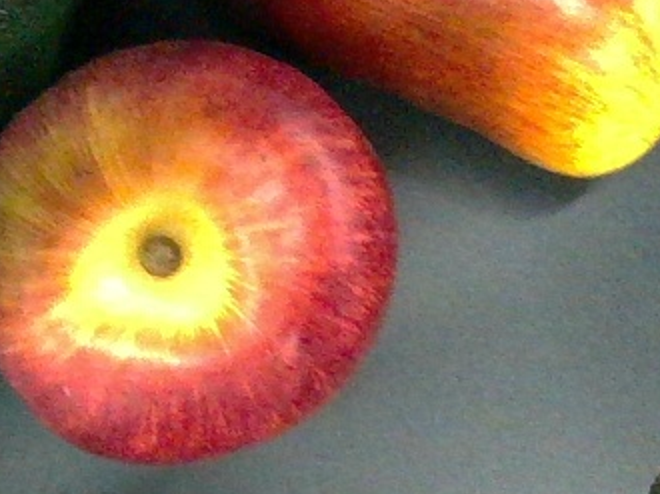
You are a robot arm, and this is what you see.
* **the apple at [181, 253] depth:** 0.129 metres.
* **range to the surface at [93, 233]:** 0.125 metres.
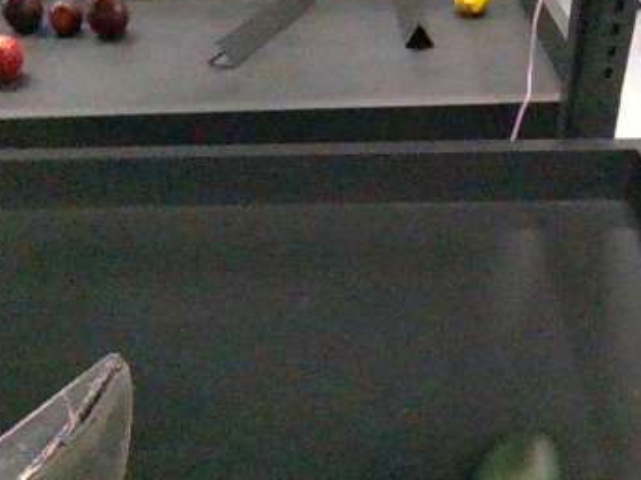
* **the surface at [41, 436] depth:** 0.083 metres.
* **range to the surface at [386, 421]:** 0.605 metres.
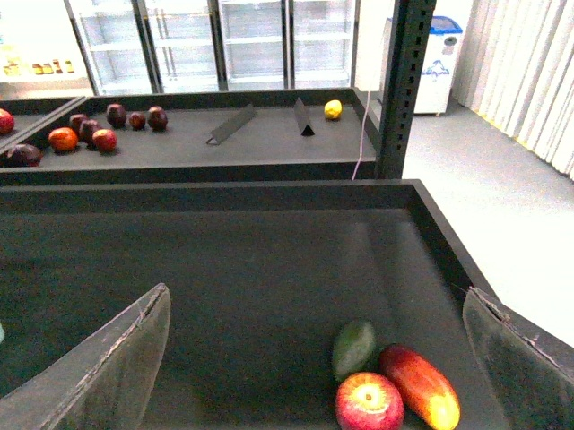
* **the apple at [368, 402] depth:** 0.413 metres.
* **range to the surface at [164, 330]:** 0.096 metres.
